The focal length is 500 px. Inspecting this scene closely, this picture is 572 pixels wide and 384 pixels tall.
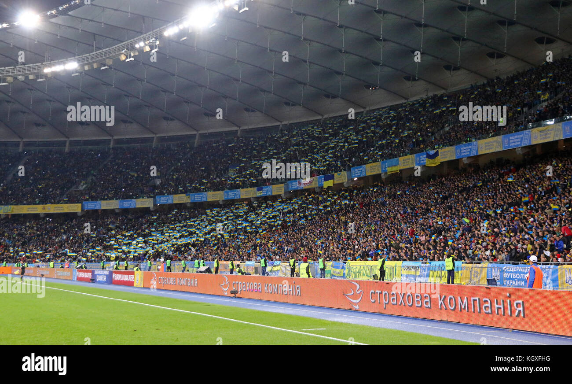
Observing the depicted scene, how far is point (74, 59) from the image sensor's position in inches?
1559

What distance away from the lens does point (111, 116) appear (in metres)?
55.8

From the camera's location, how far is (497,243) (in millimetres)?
22031

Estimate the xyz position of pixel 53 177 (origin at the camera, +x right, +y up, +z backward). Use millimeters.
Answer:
(-27935, 1721, -60688)

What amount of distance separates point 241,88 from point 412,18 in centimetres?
2008

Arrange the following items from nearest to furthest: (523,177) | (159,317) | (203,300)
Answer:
1. (159,317)
2. (203,300)
3. (523,177)

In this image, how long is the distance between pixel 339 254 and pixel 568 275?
14737mm

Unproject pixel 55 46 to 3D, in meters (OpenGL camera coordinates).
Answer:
(-18.64, 11.73, -40.81)

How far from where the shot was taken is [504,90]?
3569 centimetres

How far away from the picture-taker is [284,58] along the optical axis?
39156 mm

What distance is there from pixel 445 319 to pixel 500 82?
2894 cm

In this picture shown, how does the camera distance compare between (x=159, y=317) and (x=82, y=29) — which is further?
(x=82, y=29)

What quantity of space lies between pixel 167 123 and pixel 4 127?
20529 mm

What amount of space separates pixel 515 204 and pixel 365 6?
52.3 feet

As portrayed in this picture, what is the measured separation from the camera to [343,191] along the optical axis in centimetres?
4138

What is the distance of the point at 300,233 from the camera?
125ft

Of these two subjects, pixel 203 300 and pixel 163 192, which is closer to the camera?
pixel 203 300

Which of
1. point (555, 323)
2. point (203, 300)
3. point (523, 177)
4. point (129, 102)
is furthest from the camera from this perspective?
point (129, 102)

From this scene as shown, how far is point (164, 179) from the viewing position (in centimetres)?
5600

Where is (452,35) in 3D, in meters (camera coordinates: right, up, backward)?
(11.35, 10.69, -34.47)

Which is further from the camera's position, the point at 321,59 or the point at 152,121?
the point at 152,121

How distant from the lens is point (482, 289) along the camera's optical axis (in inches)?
497

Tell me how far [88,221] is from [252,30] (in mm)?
32688
